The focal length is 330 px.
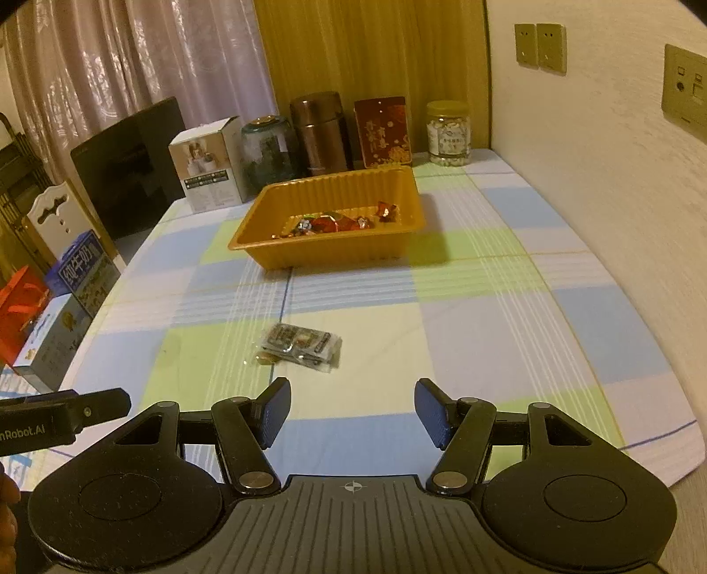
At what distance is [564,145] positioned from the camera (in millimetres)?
416

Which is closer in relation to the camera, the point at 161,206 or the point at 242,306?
the point at 242,306

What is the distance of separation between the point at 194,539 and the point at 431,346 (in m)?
0.322

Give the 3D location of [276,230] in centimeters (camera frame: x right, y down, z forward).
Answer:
(-13.8, -13.1, 55.8)

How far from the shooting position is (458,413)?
95mm

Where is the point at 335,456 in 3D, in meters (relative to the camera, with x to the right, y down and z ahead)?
(-0.018, 0.134, 0.271)

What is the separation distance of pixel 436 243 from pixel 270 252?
239mm

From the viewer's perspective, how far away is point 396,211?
1.804 ft

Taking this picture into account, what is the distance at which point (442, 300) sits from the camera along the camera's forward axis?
388 millimetres

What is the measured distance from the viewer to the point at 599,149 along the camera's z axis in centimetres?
33.2

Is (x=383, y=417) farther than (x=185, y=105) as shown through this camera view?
No

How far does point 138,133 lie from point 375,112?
2.170 ft

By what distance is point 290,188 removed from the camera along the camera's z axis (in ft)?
1.852

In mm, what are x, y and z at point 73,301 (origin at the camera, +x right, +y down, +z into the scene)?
(-821, -10, 700)

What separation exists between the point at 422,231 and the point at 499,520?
486 millimetres

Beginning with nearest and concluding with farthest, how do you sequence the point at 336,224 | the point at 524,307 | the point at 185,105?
the point at 524,307 → the point at 336,224 → the point at 185,105

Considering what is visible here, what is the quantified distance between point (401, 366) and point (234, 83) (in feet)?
5.154

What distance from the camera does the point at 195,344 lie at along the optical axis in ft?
1.299

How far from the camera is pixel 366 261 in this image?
463mm

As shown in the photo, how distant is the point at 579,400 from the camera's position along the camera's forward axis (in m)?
0.261

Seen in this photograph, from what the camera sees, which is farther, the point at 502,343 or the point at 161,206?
the point at 161,206

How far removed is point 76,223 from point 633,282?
187.7cm

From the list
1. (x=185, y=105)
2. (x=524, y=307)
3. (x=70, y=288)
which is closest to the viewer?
(x=524, y=307)
